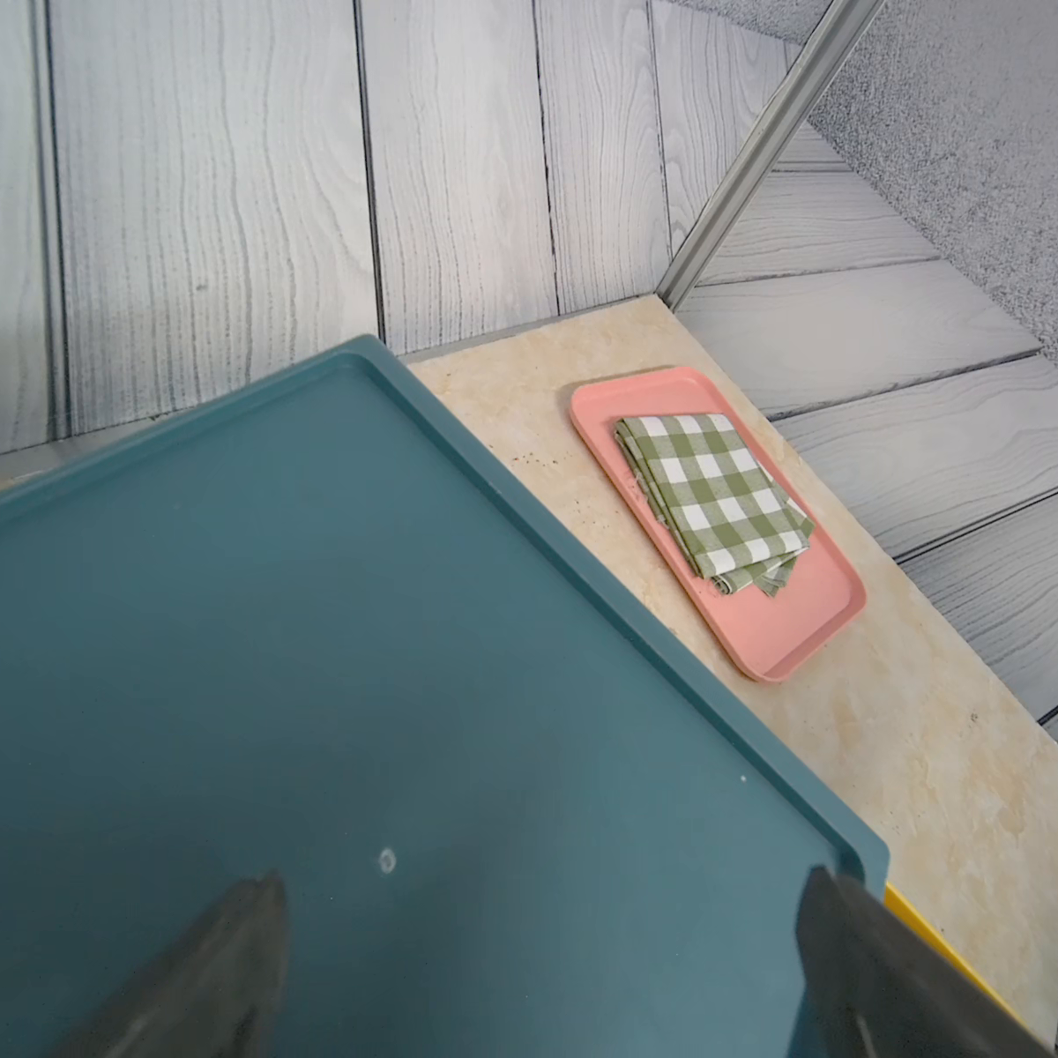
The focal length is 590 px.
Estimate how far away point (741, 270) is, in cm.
71.3
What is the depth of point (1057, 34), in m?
0.493
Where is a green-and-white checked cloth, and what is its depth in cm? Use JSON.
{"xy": [739, 526], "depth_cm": 54.9}
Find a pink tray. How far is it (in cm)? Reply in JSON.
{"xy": [768, 633], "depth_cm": 51.5}
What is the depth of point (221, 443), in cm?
14.4
